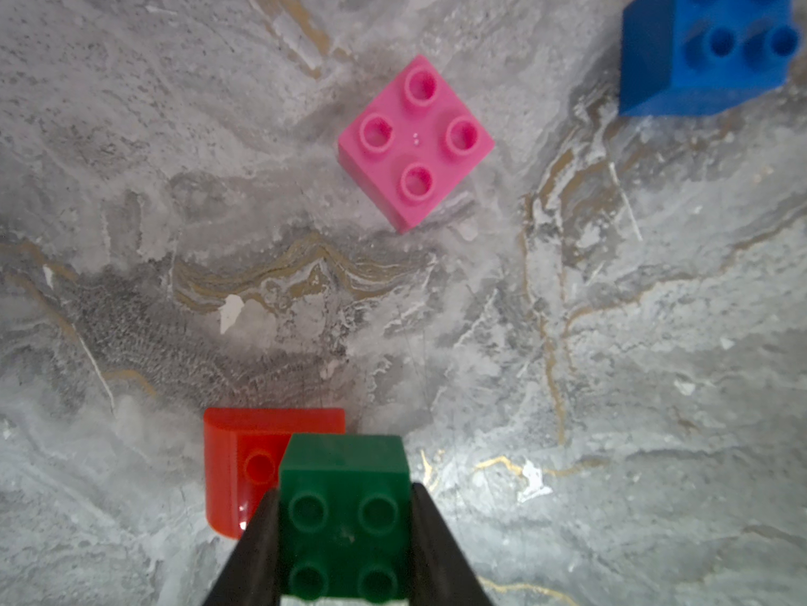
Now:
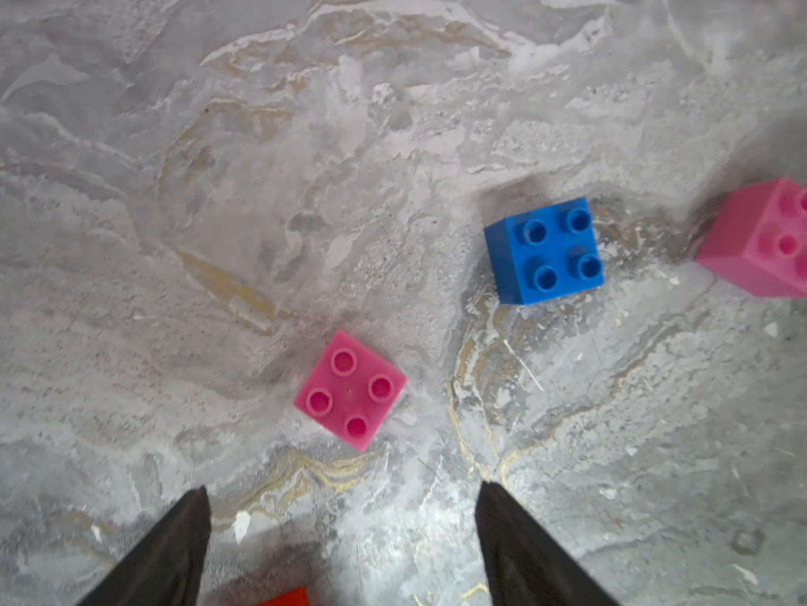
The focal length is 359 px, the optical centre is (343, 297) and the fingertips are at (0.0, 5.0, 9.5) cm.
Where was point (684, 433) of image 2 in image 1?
[796, 338]
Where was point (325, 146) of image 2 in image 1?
out of view
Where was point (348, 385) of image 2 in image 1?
[421, 120]
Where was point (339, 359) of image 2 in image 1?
[416, 82]
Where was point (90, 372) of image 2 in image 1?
[77, 66]
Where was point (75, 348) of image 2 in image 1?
[64, 29]
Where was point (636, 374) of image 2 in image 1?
[760, 250]
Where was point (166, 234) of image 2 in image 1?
out of view
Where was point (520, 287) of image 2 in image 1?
[673, 63]
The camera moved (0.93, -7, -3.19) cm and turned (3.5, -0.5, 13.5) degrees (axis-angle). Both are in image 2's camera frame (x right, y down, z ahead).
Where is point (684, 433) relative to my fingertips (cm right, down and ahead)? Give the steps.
In image 1: (796, 338)
Lens distortion: small
Corrected for the turn = (796, 338) rotated by (-3.5, 0.5, -13.5) degrees = (804, 252)
Disparity in y = 252 − 433 = -181 px
Pixels from centre = 252 − 297 = -45 px
Depth = (focal length × move down − pixels from centre × move ahead) ÷ disparity = (359 × (-7) − (-45) × (-3.19)) ÷ (-181) = (-2513 − 143.55) ÷ (-181) = -2656.55 ÷ (-181) = 14.7 cm
Right of the camera ≈ 14.0 cm
Down from the camera ≈ 5.2 cm
Offset = (right, down, depth) − fingertips = (14.0, 5.2, 14.7) − (0.0, 5.0, 9.5) = (14.0, 0.2, 5.2) cm
Would closing now pinch that exact spot? no
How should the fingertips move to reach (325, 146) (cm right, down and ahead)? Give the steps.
In image 1: out of view, so can't triangulate
Estimated depth ≈ 15.0 cm
Right of the camera ≈ -0.8 cm
Down from the camera ≈ -5.9 cm
Offset = (right, down, depth) − fingertips = (-0.8, -5.9, 15.0) − (0.0, 5.0, 9.5) = (-0.8, -10.9, 5.5) cm
Would closing now pinch that exact spot? no
